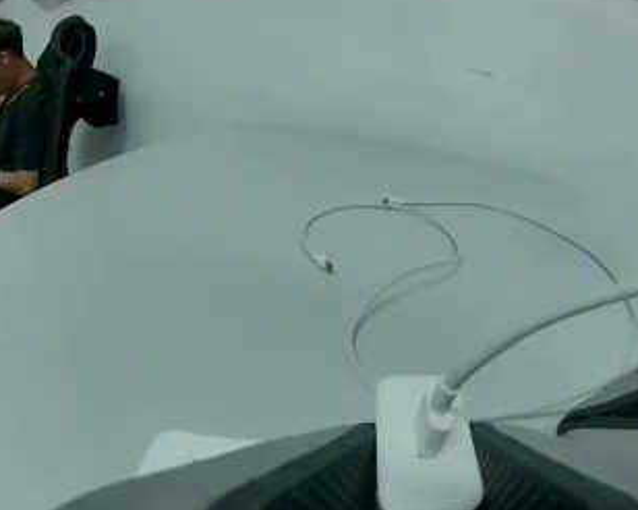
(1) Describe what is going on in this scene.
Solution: A gripper is holding a white power adapter with a cable plugged into it, above a pale table. Thin white cable lies in loose curves on the tabletop. In the background on the left, a person in a dark shirt sits in a black chair.
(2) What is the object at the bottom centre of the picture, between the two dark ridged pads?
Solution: It is a white power adapter.
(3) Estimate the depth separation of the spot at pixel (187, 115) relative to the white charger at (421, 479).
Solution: Approx. 1.208 m.
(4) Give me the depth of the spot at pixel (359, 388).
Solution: Approx. 0.193 m.
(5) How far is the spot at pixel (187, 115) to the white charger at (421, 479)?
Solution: Approx. 1.498 m.
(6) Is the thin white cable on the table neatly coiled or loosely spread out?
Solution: Loosely spread out
